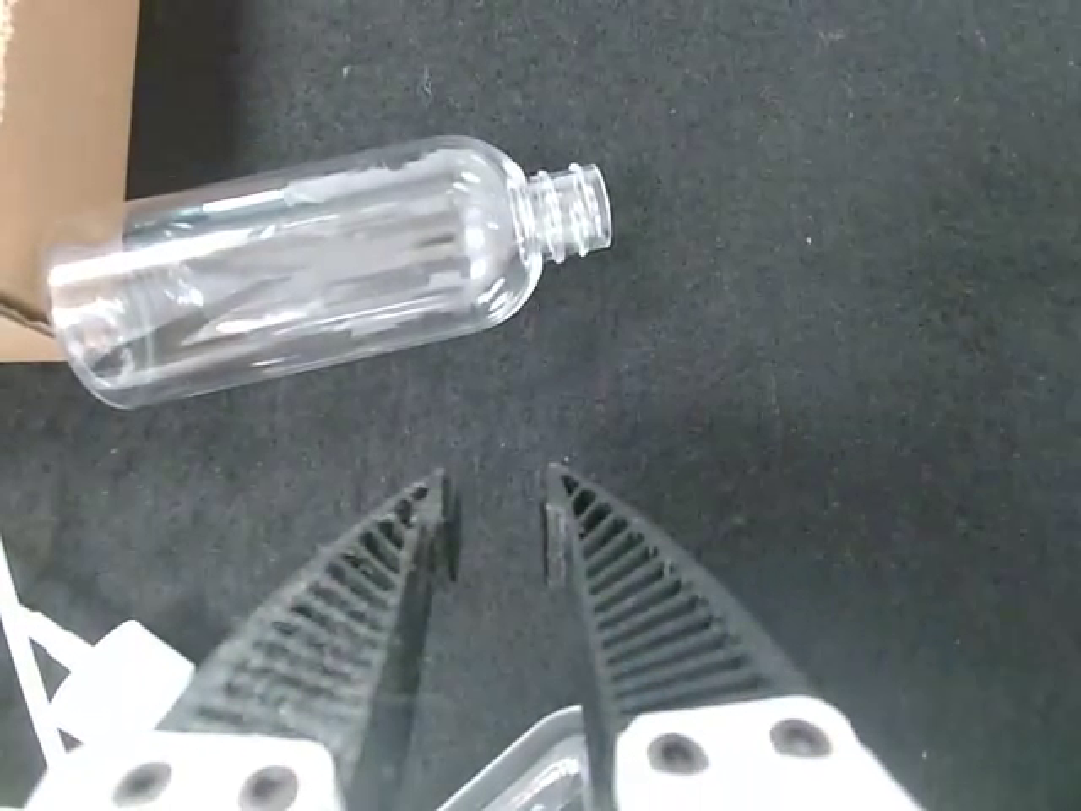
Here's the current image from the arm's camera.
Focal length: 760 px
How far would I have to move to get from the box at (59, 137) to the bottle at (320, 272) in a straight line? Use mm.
It's about 67 millimetres.
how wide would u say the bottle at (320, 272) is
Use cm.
Maybe 4.0 centimetres.
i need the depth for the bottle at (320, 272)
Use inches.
The camera is 6.0 inches from the bottle at (320, 272).
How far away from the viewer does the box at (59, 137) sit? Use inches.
I'd say 6.4 inches.
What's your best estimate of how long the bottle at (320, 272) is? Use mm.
Roughly 111 millimetres at its longest.
